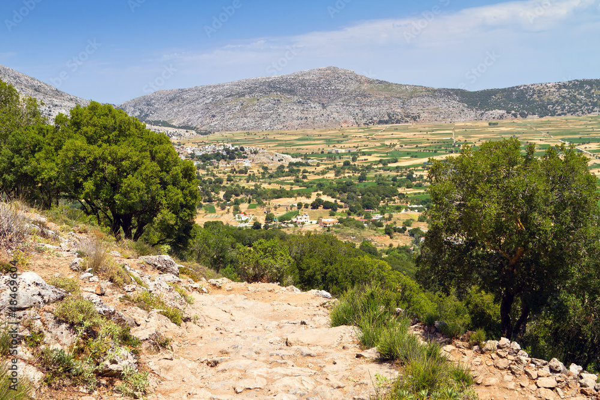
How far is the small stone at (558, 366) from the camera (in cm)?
660.9
